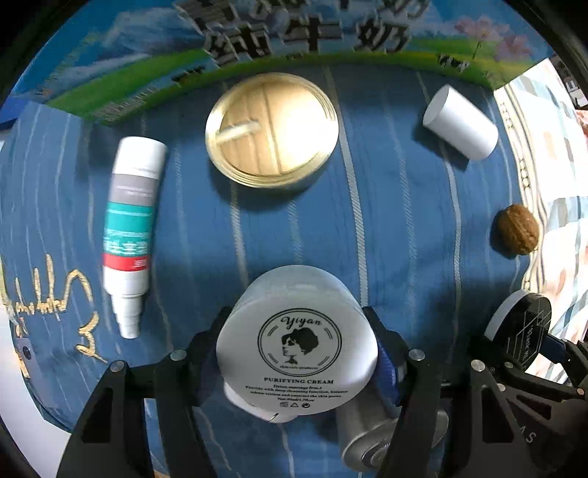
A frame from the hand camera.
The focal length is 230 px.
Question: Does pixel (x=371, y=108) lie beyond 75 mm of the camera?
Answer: yes

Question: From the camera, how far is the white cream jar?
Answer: 82 mm

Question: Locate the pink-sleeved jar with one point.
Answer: not in frame

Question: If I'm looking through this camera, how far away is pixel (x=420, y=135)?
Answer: 111 mm

